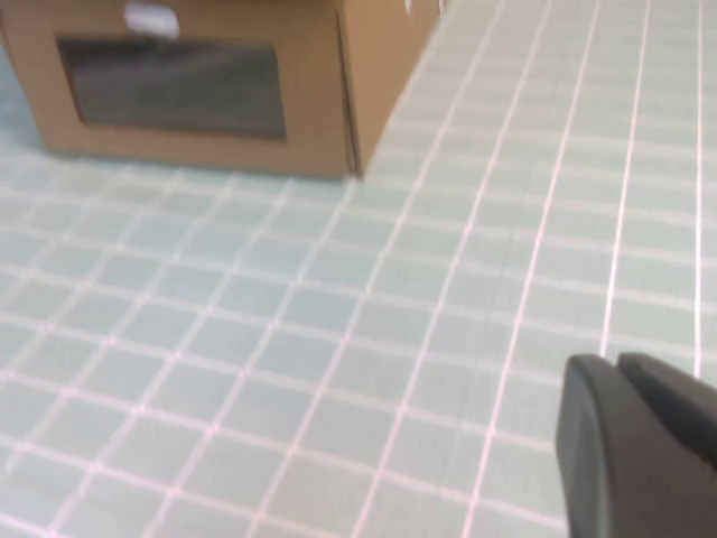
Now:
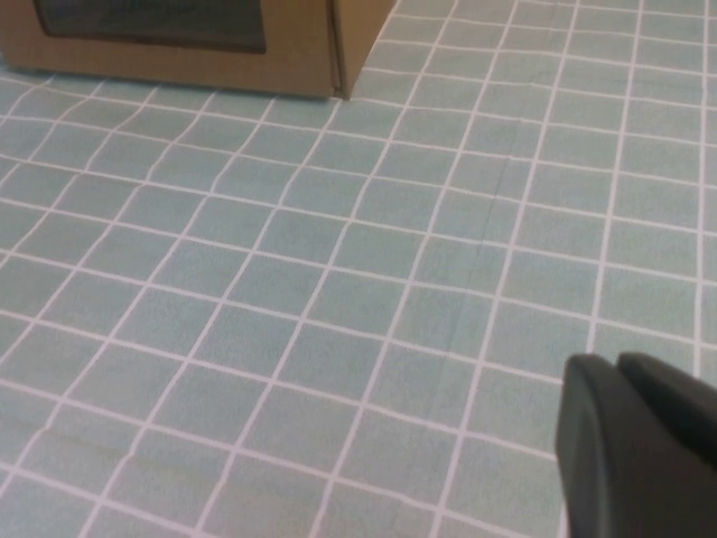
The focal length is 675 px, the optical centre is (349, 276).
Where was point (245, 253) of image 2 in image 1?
[266, 326]
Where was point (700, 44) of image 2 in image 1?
[693, 125]
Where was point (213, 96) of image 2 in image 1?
[235, 177]
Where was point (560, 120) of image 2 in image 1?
[563, 196]
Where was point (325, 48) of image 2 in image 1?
[340, 134]
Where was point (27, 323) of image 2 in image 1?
[61, 394]
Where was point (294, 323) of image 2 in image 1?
[312, 392]
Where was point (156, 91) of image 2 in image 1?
[182, 172]
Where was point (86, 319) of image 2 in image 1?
[117, 390]
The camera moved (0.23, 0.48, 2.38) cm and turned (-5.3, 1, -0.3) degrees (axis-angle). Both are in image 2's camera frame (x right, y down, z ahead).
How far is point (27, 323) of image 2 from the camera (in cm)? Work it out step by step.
In image 1: (61, 394)
Lens distortion: small
Without the rotation = (61, 394) rotated by (5.3, -1, 0.3) degrees = (50, 330)
Shift in x = 50 - 27 = 23 px
Pixels from centre = 50 - 349 = -299 px
Depth = (focal length * move right - pixels from centre * move ahead) / shift = (675 * 0.23 - (-299) * 2.38) / 23 = (155.25 - (-711.62)) / 23 = 866.87 / 23 = 37.7 cm
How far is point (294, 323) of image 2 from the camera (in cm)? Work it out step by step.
In image 1: (312, 392)
Lens distortion: small
Without the rotation = (312, 392) rotated by (5.3, -1, 0.3) degrees = (300, 328)
Shift in x = 300 - 294 = 6 px, too small to triangulate
Estimated depth ≈ 36.2 cm
